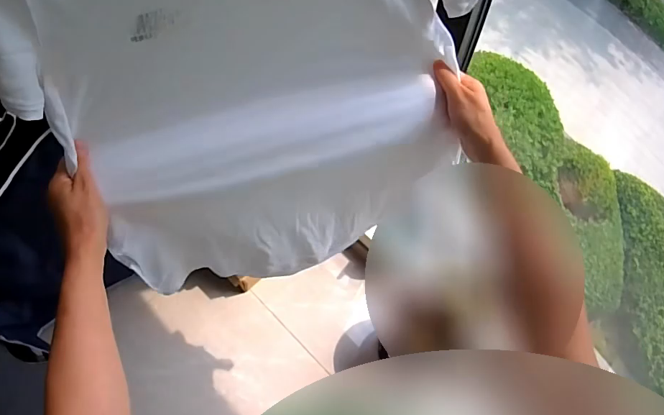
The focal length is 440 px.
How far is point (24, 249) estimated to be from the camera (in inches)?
36.34

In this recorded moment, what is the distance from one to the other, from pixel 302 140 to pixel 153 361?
3.312 ft

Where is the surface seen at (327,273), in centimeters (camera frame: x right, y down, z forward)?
(-1.5, 22.0, 148.0)

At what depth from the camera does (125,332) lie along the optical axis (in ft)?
3.945

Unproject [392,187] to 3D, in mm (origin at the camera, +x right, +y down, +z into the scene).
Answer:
(81, -27, 590)

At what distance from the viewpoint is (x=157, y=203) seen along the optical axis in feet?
1.491

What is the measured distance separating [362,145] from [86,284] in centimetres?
32.6

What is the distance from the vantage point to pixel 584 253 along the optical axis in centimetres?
434.0

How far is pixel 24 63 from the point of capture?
27.6 centimetres

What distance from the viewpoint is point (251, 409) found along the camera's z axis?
1202 mm

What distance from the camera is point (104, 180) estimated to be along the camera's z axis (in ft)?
1.352

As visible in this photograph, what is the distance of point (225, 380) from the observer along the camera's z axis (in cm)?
124.2

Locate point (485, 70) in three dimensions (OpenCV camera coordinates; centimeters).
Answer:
(163.0, -140.0, 424.1)

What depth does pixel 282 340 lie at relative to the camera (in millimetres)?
1342

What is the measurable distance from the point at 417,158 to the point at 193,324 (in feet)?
3.360

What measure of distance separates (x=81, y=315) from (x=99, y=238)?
8.5 cm
